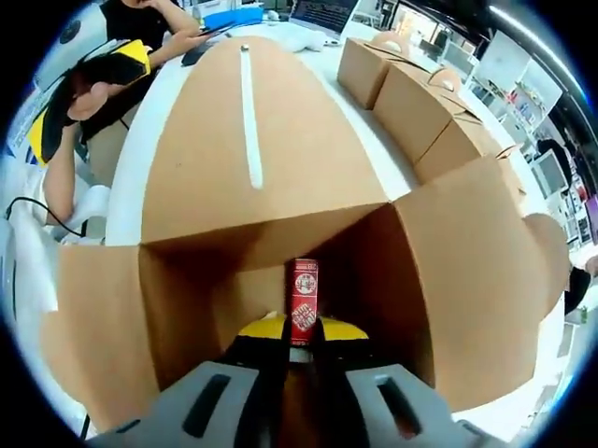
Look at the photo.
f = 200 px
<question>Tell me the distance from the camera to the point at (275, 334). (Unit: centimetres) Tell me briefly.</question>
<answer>8.6 cm.</answer>
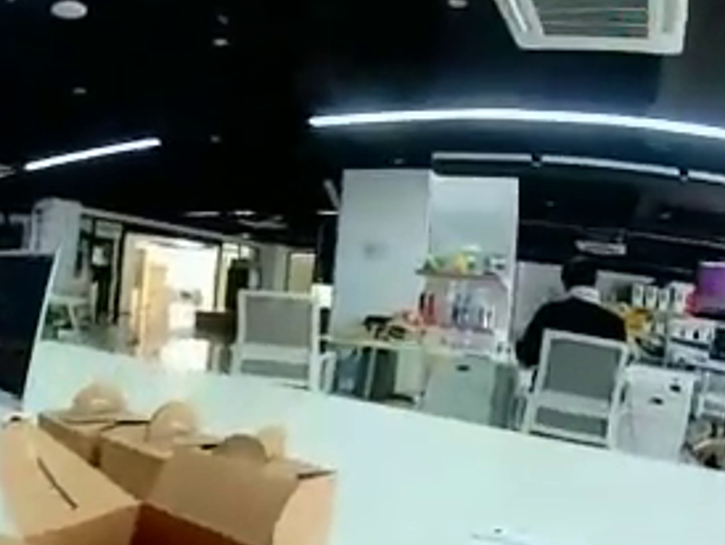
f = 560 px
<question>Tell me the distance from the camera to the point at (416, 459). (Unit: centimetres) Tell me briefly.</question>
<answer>81.3 cm.</answer>
